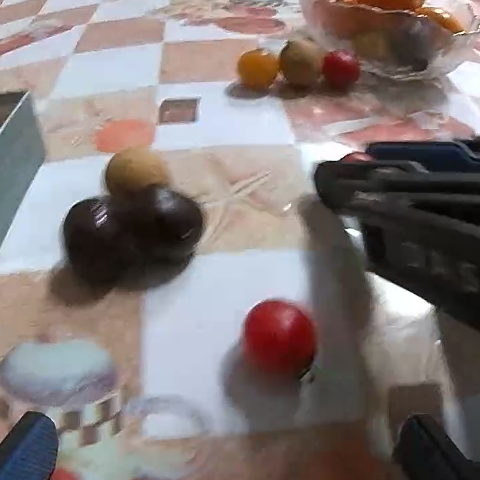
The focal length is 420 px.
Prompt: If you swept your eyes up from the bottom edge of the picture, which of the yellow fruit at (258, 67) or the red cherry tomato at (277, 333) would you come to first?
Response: the red cherry tomato

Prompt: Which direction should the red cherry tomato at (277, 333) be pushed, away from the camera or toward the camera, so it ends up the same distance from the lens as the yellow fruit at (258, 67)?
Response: away from the camera

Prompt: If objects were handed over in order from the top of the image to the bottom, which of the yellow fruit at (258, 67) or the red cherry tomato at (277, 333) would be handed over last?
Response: the red cherry tomato

